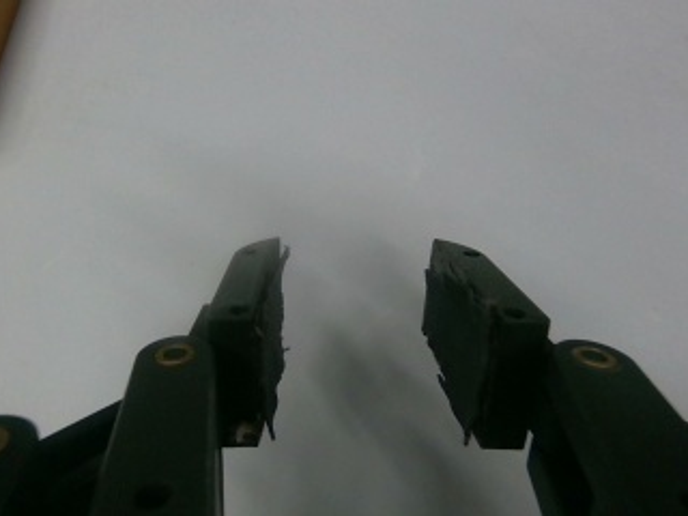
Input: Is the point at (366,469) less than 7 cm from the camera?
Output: No.
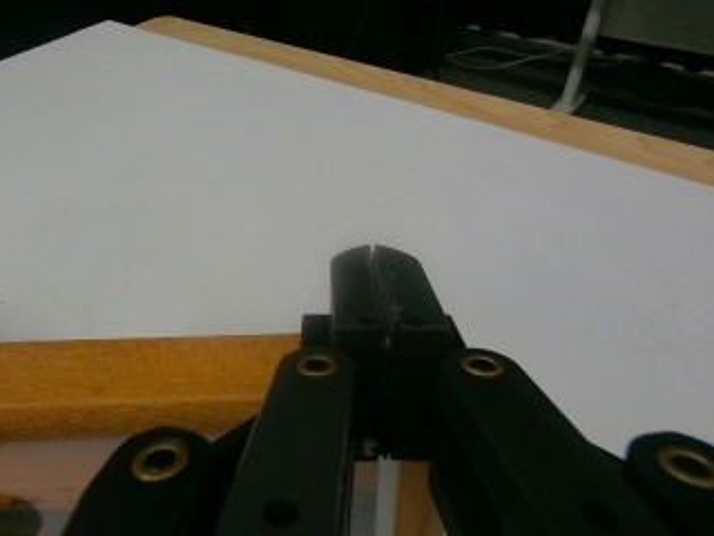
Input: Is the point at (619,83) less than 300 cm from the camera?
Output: Yes.
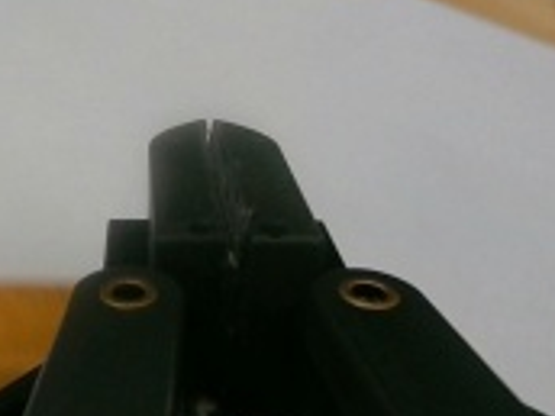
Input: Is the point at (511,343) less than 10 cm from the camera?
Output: No.
